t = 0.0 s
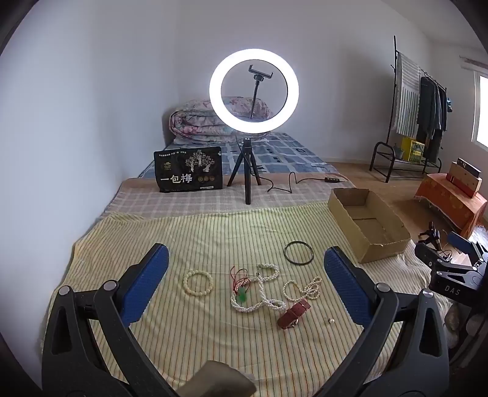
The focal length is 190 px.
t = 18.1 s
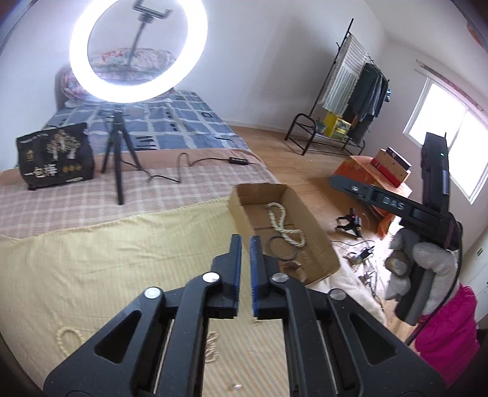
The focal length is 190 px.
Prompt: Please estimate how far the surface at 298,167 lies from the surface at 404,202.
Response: 60.4 in

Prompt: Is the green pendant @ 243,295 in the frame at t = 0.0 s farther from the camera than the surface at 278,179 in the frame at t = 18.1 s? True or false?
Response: false

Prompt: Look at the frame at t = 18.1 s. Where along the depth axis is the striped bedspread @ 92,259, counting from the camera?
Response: 9.1 in

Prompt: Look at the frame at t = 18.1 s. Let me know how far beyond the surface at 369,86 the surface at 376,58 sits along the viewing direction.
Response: 10.9 in

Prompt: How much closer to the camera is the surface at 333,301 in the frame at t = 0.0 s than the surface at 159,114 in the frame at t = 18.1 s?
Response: 21.3 in

